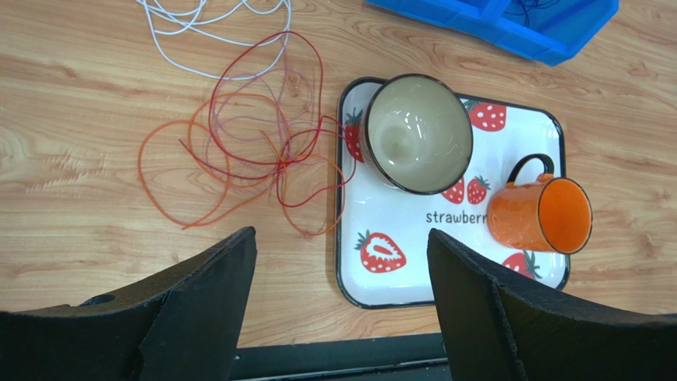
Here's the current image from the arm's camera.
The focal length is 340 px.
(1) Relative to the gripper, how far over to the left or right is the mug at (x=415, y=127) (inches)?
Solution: right: 3 in
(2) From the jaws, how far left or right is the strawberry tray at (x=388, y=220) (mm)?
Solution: right: 53 mm
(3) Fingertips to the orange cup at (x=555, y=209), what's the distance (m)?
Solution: 0.39 m
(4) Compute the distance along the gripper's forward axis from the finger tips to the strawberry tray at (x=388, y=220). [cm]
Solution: 16 cm
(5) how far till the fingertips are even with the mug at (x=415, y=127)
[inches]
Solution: 10 in
